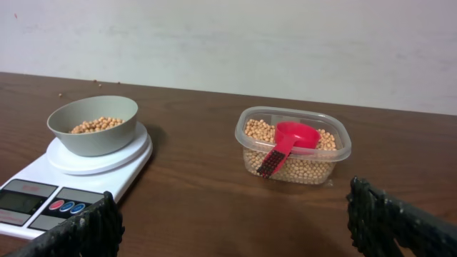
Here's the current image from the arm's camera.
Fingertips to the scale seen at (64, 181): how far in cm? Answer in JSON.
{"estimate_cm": 30.0}
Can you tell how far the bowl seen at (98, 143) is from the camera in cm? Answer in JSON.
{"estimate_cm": 30.4}
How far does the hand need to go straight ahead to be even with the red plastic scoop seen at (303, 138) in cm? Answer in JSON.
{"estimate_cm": 23.1}
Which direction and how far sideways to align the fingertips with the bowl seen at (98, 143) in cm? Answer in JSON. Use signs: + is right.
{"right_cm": -16.9}
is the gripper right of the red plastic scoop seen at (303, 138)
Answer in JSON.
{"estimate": false}
